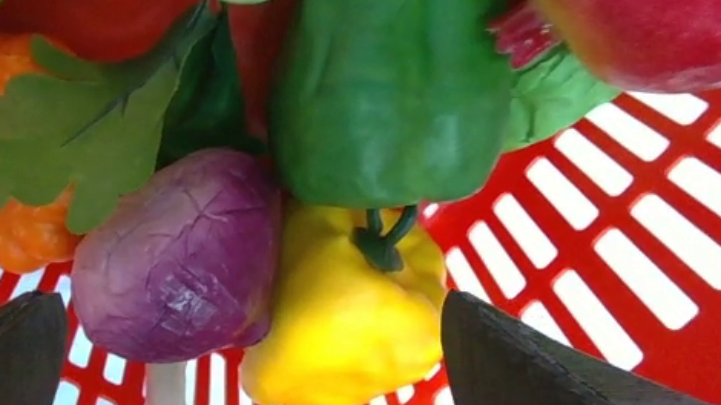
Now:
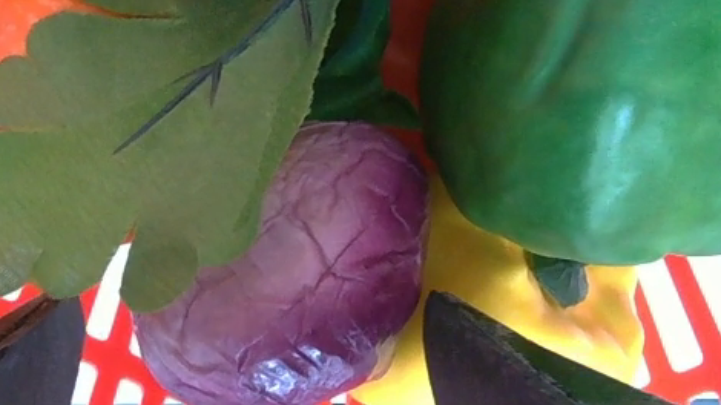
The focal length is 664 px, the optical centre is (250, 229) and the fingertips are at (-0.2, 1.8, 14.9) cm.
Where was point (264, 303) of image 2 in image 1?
[160, 236]
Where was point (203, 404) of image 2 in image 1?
[125, 329]
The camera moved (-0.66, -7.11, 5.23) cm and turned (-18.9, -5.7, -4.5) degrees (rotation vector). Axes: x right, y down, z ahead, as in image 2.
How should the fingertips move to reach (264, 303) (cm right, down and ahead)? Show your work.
In image 1: (160, 236)
Lens distortion: small
Without the rotation = (160, 236) rotated by (18.9, 5.7, 4.5) degrees = (233, 5)
Parallax in y = 5 - 303 = -298 px
Pixels from centre = 5 - 229 = -224 px
Depth = (focal length * move down - pixels from centre * move ahead) / parallax = (664 * (-7.11) - (-224) * 5.23) / (-298) = (-4721.04 - (-1171.52)) / (-298) = -3549.52 / (-298) = 11.9 cm
Right of the camera = (x - centre x) * depth / focal length = (264 - 250) * 11.9 / 664 = 0.3 cm
Down from the camera = (y - centre y) * depth / focal length = (303 - 229) * 11.9 / 664 = 1.3 cm
From the fingertips = (right, down, depth) - fingertips = (0.3, 1.3, 11.9) - (-0.2, 1.8, 14.9) = (0.5, -0.5, -3.0) cm
Between the fingers? no
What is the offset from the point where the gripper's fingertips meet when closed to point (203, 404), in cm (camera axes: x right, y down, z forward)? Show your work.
In image 1: (125, 329)
Lens distortion: small
Without the rotation = (125, 329) rotated by (18.9, 5.7, 4.5) degrees = (193, 101)
Parallax in y = 101 - 404 = -303 px
Pixels from centre = 101 - 229 = -128 px
Depth = (focal length * move down - pixels from centre * move ahead) / parallax = (664 * (-7.11) - (-128) * 5.23) / (-303) = (-4721.04 - (-669.44)) / (-303) = -4051.6 / (-303) = 13.4 cm
Right of the camera = (x - centre x) * depth / focal length = (203 - 250) * 13.4 / 664 = -0.9 cm
Down from the camera = (y - centre y) * depth / focal length = (404 - 229) * 13.4 / 664 = 3.5 cm
From the fingertips = (right, down, depth) - fingertips = (-0.9, 3.5, 13.4) - (-0.2, 1.8, 14.9) = (-0.7, 1.7, -1.5) cm
Between the fingers? yes
